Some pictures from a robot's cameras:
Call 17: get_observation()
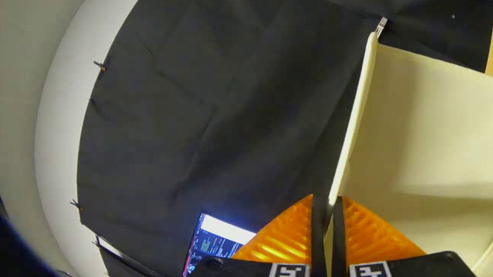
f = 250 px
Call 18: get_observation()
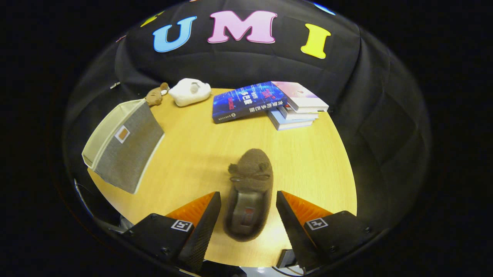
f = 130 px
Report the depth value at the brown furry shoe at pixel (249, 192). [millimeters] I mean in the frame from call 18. 205 mm
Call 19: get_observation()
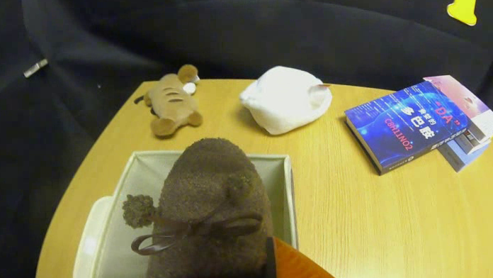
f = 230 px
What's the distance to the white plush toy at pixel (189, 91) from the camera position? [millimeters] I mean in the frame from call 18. 447 mm
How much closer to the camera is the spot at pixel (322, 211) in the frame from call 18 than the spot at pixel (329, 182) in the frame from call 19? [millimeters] 305 mm
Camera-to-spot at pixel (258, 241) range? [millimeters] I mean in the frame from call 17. 99 mm
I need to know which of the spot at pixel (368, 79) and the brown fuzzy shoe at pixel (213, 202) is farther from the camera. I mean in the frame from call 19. the spot at pixel (368, 79)
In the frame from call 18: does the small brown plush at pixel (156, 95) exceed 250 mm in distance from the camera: yes
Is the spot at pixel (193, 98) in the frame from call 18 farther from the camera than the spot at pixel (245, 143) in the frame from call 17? no
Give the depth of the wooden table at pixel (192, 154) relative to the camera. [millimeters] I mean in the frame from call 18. 341 mm
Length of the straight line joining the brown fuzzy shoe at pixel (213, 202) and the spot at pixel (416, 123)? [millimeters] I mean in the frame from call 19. 451 mm
